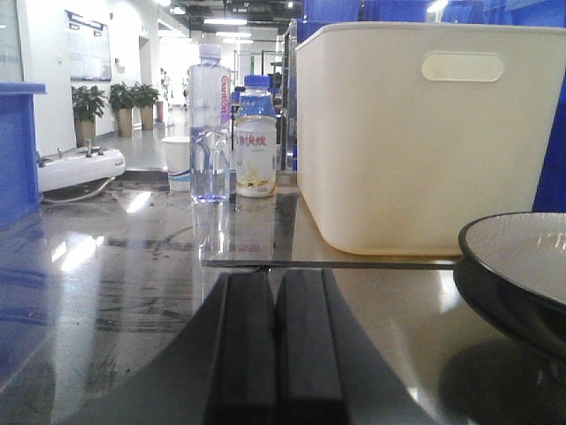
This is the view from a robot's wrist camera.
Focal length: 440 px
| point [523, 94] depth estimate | 40 cm |
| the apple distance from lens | not found |
